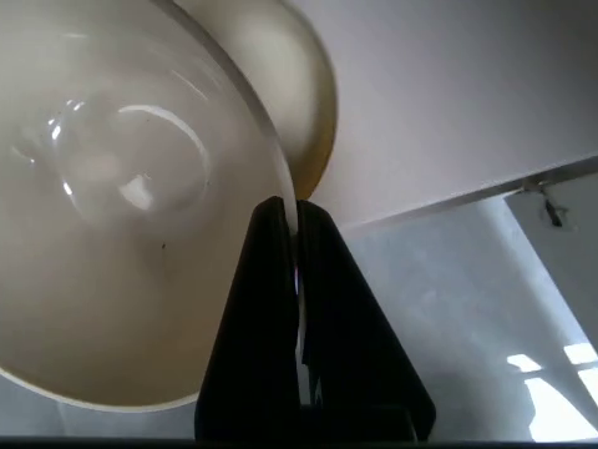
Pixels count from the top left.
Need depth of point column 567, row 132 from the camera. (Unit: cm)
Maybe 18.6 centimeters.
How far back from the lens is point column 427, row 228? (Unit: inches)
Approximately 23.5 inches.
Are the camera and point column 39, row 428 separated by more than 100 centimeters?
No
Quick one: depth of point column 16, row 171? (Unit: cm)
It's 17.0 centimeters away.
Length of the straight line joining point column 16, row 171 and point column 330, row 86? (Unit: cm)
The distance is about 15.7 centimeters.
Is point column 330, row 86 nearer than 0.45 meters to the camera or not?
Yes
